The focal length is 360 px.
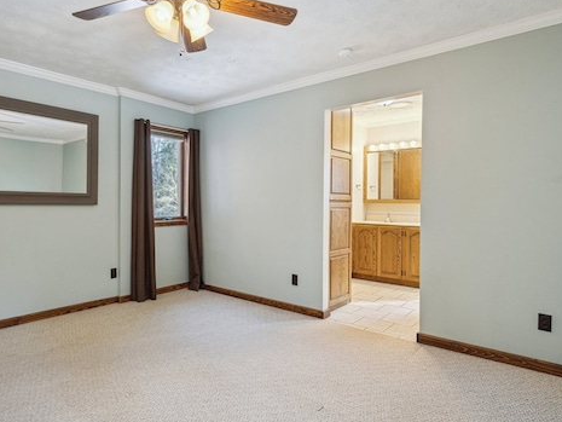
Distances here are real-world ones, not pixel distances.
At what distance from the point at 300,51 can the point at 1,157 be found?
2.87 metres

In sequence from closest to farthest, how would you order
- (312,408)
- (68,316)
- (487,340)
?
(312,408)
(487,340)
(68,316)

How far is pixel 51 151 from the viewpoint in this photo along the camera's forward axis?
3.48 metres

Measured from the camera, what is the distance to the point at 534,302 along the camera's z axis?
9.07 feet

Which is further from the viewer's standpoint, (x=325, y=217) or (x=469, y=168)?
(x=325, y=217)

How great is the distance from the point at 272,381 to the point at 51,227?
106 inches

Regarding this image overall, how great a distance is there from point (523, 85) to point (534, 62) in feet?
0.52

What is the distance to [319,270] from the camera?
380 cm

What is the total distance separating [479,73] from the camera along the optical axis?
292 centimetres

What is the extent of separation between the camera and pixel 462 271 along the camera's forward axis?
3041mm

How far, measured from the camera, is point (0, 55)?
9.66 feet

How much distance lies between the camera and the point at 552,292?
2705 millimetres

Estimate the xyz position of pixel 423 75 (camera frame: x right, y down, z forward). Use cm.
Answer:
(119, -114, 315)

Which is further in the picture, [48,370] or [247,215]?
[247,215]

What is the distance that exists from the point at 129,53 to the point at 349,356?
3089mm

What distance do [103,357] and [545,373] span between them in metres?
3.17

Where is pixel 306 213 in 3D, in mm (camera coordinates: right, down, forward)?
(256, 23, 3894)

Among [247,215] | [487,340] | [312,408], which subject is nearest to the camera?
[312,408]

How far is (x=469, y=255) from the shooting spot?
118 inches

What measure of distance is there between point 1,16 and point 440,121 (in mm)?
3372

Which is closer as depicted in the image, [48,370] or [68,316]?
[48,370]

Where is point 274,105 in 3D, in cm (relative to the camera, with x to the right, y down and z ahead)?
(-8, -119, 408)

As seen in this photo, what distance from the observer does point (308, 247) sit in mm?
3883
